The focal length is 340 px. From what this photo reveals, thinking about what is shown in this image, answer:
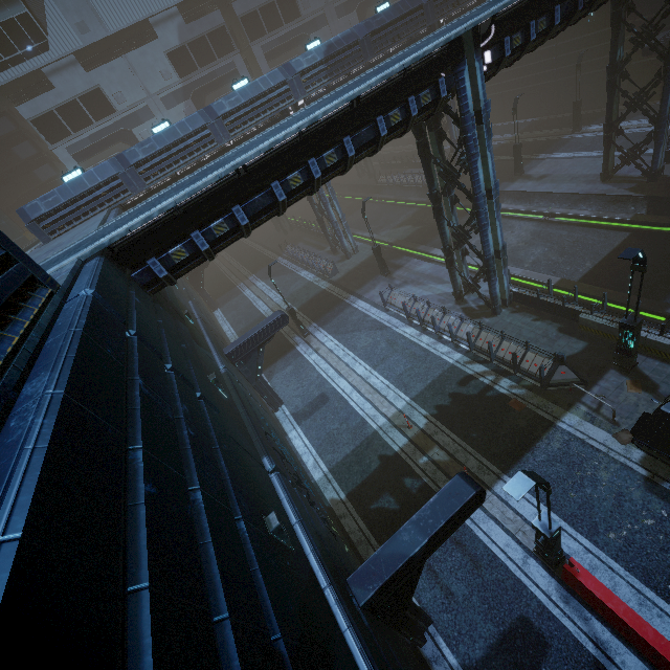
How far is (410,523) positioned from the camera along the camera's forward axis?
748cm

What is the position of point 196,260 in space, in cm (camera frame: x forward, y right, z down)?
(972, -402, -217)

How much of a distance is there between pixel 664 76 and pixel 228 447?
26.6 metres

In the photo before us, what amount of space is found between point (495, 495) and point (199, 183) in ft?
44.0

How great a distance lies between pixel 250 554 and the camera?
4.14 metres

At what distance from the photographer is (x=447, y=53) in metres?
10.6

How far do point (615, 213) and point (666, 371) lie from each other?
12.8 m

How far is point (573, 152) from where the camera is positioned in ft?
88.9

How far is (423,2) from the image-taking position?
24.1m

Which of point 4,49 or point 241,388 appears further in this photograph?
point 4,49

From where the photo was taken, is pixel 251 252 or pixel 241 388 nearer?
pixel 241 388

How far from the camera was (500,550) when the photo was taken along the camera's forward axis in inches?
414

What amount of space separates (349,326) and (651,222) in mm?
17969

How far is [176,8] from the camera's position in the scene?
36344mm

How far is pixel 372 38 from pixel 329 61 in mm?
3740

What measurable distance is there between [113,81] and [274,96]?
2725 cm

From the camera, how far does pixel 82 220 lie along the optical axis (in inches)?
755

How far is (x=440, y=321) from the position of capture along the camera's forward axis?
18328mm

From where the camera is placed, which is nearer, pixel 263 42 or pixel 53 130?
pixel 53 130

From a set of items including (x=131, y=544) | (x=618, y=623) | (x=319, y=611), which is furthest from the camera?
(x=618, y=623)

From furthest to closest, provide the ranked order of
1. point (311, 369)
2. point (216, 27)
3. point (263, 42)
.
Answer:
1. point (263, 42)
2. point (216, 27)
3. point (311, 369)

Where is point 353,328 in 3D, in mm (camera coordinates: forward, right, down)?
(22016, 1204, -447)

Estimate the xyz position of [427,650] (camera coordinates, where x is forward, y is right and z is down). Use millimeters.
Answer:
(9539, 2638, 8988)
